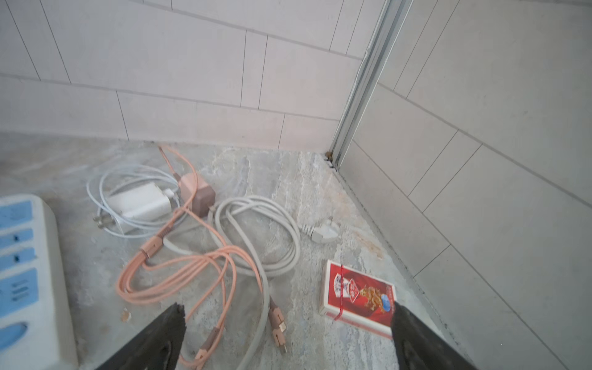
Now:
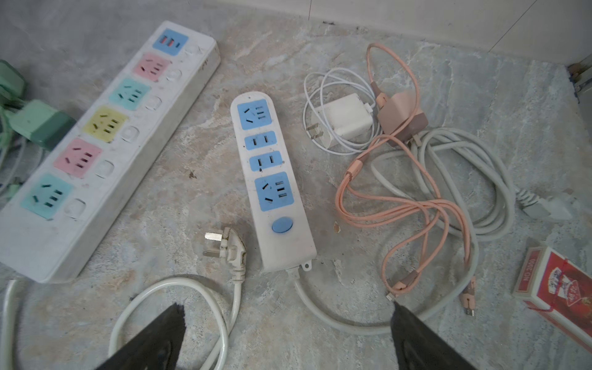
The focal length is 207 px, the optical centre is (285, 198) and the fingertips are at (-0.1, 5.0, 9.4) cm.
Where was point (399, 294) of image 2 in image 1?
[202, 364]
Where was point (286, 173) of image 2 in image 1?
[36, 269]
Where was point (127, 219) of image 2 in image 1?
out of view
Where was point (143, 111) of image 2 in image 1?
out of view
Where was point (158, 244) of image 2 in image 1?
out of view
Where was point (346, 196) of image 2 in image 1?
[142, 276]
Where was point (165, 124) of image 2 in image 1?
out of view
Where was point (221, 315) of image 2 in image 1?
out of view
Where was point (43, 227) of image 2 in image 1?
out of view
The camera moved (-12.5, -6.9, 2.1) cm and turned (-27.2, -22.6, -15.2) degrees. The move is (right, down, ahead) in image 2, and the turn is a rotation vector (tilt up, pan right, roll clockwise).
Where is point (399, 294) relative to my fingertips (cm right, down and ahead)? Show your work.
Same point in image 1: (202, 364)
Lens distortion: small
Without the rotation = (202, 364) rotated by (27.2, 22.6, 15.2) degrees = (276, 223)
Shift in x = 276 - 399 = -123 px
Pixels from centre = 276 - 285 = -9 px
Depth = (focal length · move right - pixels from centre · move ahead) / shift = (207 · (-12.5) - (-9) · 2.1) / (-123) = (-2587.5 - (-18.9)) / (-123) = -2568.6 / (-123) = 20.9 cm
Right of the camera ≈ 11.6 cm
Down from the camera ≈ 9.0 cm
Offset = (right, down, depth) - fingertips = (11.6, 9.0, 20.9) - (-0.1, 5.0, 9.4) = (11.7, 4.0, 11.5) cm
If I closed now, would that point be between the fingertips? no
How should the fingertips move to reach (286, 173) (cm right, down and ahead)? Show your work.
Same point in image 1: (36, 269)
Lens distortion: small
Without the rotation = (36, 269) rotated by (27.2, 22.6, 15.2) degrees = (178, 122)
Shift in x = 178 - 286 = -108 px
Pixels from centre = 178 - 285 = -107 px
Depth = (focal length · move right - pixels from centre · move ahead) / shift = (207 · (-12.5) - (-107) · 2.1) / (-108) = (-2587.5 - (-224.7)) / (-108) = -2362.8 / (-108) = 21.9 cm
Right of the camera = (x - centre x) · depth / focal length = (286 - 285) · 21.9 / 207 = 0.1 cm
Down from the camera = (y - centre y) · depth / focal length = (173 - 198) · 21.9 / 207 = -2.6 cm
Offset = (right, down, depth) - fingertips = (0.1, -2.6, 21.9) - (-0.1, 5.0, 9.4) = (0.2, -7.6, 12.5) cm
If I closed now, would that point be between the fingertips? no
